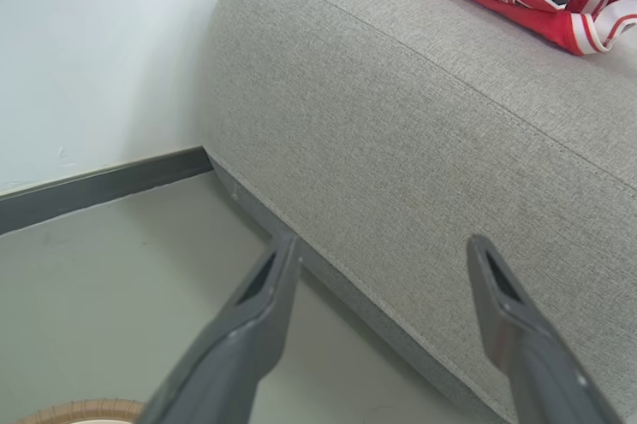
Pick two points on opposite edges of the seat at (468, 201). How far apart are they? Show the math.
Actual span: about 33.2 cm
Edges: (423, 375), (515, 27)
Span in the image = sqrt((515 - 423)^2 + (375 - 27)^2) = 360 px
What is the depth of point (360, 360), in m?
0.475
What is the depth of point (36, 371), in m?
0.348
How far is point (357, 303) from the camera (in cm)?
43.1
